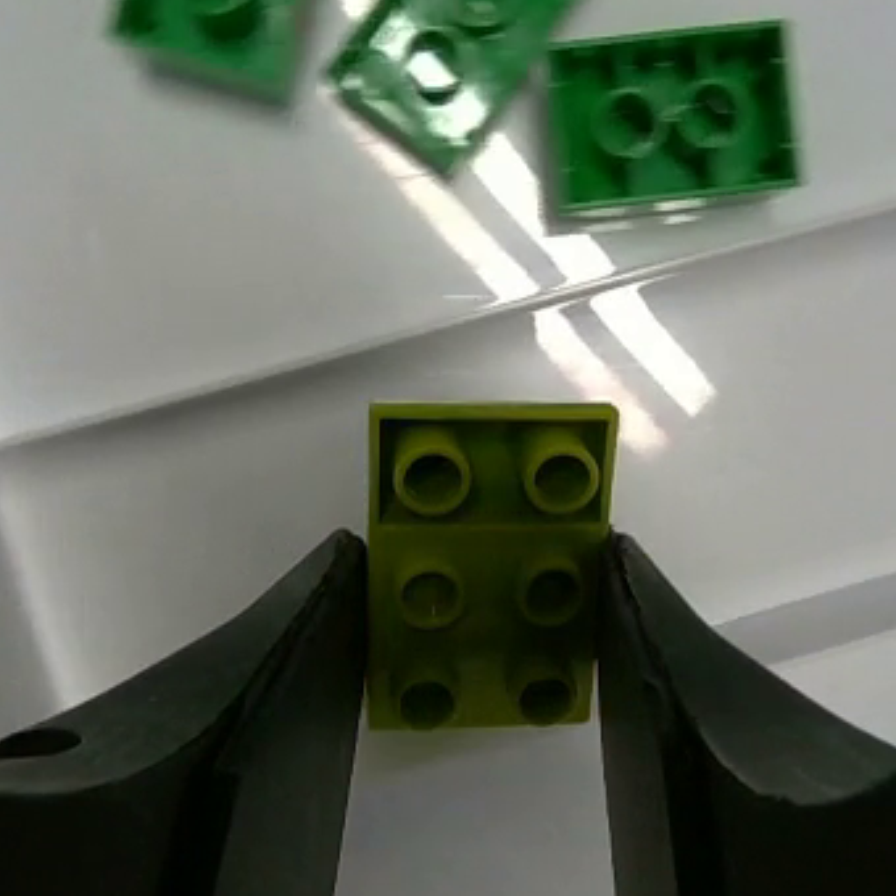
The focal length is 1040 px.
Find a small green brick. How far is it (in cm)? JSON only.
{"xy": [665, 117], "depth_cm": 19.9}
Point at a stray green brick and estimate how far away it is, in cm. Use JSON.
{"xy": [430, 69], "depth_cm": 20.6}
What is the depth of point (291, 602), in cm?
11.4
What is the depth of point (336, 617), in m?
0.120
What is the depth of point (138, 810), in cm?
6.0
